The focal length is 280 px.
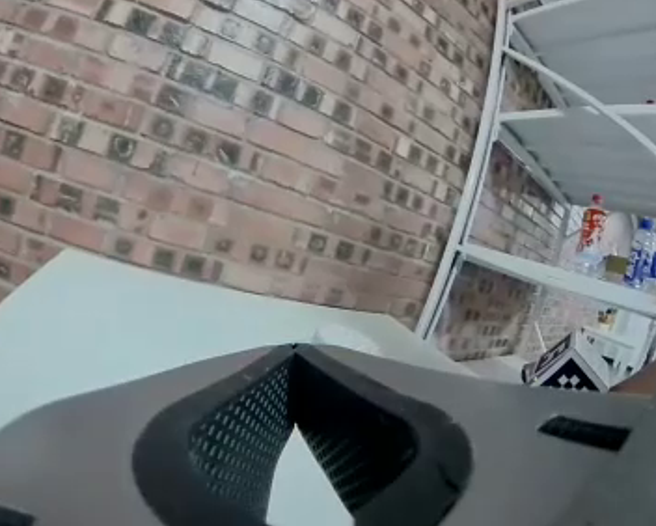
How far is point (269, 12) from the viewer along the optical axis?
16.88 inches

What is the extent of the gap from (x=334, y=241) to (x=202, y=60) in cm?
49.5

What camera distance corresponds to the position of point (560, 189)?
1.13 metres

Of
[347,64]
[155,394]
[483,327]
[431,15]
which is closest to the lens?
[155,394]

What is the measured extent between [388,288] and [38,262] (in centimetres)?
84.0

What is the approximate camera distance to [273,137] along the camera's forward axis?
1.735 ft

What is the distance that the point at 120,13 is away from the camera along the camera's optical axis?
0.996ft

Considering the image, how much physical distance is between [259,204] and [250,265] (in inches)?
5.35

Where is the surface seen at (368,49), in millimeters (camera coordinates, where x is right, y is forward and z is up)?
(112, 558, 512)

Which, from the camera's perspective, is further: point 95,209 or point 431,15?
point 431,15

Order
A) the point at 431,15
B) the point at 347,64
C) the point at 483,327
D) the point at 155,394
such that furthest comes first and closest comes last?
1. the point at 483,327
2. the point at 431,15
3. the point at 347,64
4. the point at 155,394

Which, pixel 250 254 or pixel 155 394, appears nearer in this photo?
pixel 155 394

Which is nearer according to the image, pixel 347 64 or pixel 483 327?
pixel 347 64

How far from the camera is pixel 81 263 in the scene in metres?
0.39

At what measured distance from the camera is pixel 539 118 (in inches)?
25.44

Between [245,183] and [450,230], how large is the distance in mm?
656

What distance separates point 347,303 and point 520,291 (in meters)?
1.06

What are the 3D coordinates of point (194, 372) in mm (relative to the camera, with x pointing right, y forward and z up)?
(-43, 88, -38)

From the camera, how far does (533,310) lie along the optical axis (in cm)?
147.6

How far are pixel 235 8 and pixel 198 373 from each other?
25.22 inches

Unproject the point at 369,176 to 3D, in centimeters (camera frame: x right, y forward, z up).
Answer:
(10.7, 66.8, 21.0)

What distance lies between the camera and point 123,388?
71mm

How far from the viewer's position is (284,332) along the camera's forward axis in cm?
50.7
